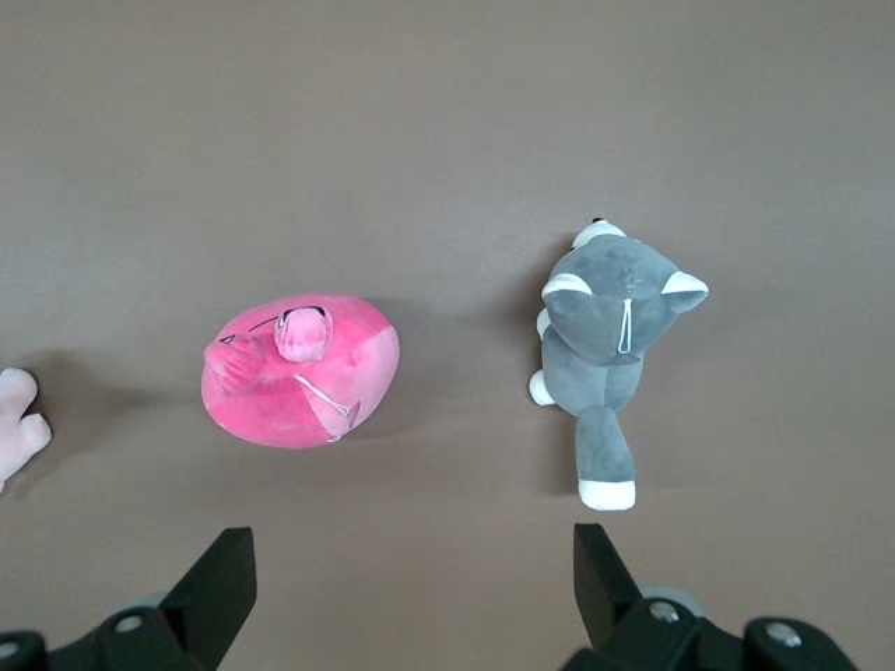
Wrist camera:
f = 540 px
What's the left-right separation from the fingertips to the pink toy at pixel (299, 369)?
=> For the pink toy at pixel (299, 369): 0.109 m left.
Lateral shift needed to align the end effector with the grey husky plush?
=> Maybe 0.149 m right.
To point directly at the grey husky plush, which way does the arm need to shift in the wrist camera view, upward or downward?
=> Move up in the image.
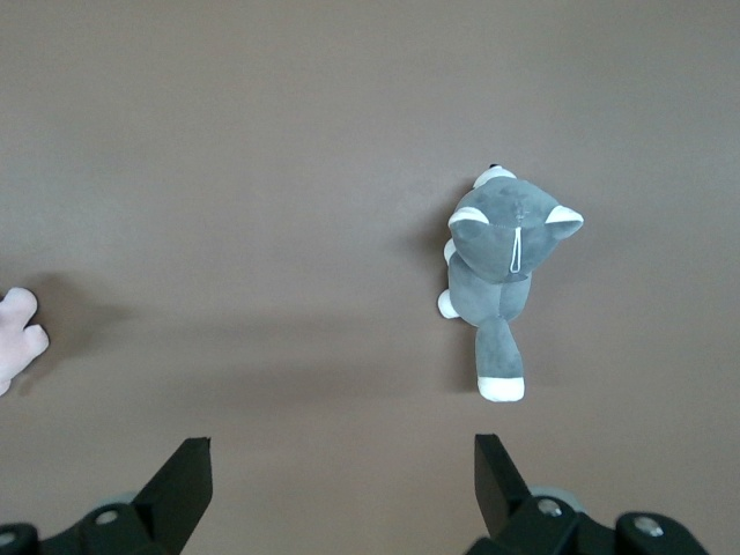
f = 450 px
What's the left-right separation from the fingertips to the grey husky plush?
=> For the grey husky plush: 0.152 m right.
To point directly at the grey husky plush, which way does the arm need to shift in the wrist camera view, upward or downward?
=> Move up in the image.
